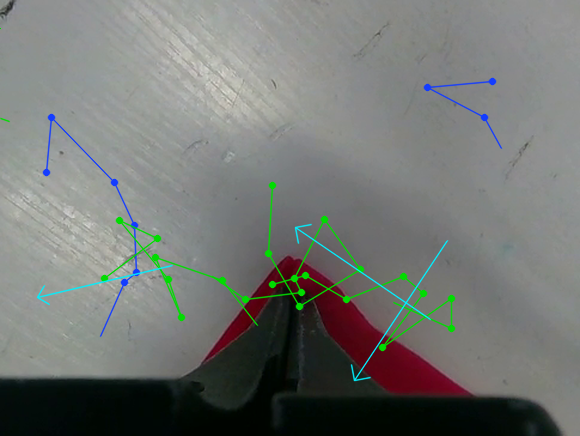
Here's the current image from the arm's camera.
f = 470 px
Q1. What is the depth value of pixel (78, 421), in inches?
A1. Roughly 1.3 in

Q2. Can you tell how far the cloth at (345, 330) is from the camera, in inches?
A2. Roughly 6.4 in

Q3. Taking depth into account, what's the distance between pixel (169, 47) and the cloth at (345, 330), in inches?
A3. Roughly 4.2 in

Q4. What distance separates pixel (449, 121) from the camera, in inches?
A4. Roughly 6.2 in

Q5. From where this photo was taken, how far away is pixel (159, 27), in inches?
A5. Roughly 5.7 in

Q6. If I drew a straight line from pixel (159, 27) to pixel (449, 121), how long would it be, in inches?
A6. Roughly 3.8 in

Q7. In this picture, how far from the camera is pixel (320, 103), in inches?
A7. Roughly 6.0 in

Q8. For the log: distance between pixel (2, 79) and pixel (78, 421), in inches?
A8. Roughly 5.5 in

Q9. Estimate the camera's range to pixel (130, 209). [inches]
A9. Roughly 5.9 in

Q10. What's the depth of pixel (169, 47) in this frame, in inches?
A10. Roughly 5.7 in

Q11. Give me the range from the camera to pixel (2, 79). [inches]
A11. Roughly 5.6 in

